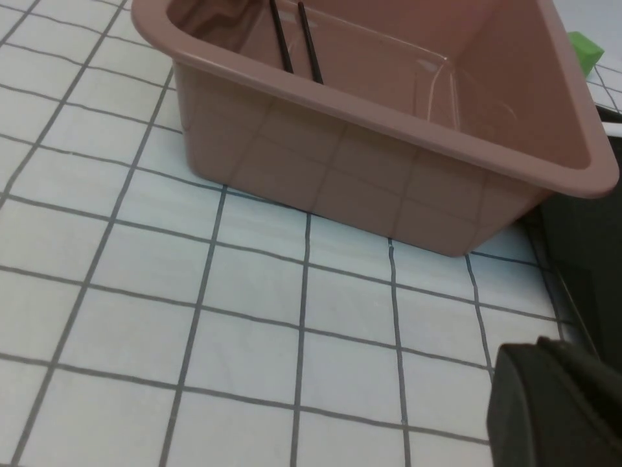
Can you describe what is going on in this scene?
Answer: A brownish-pink plastic bin sits on a white surface marked with dark lines, and two thin dark sticks are visible inside it. Dark gripper parts show at the lower right, and a bit of something bright green peeks out behind the bin at the upper right.
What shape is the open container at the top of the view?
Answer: It is roughly rectangular with rounded corners and walls that taper inward toward the base.
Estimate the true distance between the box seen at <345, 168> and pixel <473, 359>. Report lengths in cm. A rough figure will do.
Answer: 11
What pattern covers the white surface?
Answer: A grid of dark lines
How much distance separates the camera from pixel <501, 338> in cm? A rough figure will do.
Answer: 30
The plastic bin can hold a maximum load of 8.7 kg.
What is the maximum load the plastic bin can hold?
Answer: The plastic bin can hold a maximum load of 8.7 kg.
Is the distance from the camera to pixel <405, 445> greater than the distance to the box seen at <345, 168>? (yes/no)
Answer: No
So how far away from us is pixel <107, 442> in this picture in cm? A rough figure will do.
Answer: 21
